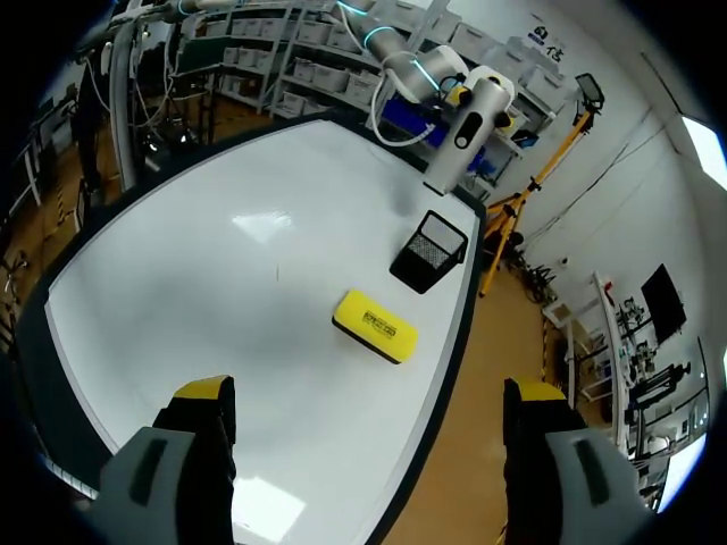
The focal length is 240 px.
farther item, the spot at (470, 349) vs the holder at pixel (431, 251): the spot at (470, 349)
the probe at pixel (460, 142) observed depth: 26.2 centimetres
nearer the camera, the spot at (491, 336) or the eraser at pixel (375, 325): the eraser at pixel (375, 325)
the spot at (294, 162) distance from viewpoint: 46.1 centimetres
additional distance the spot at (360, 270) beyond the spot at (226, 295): 10.5 centimetres
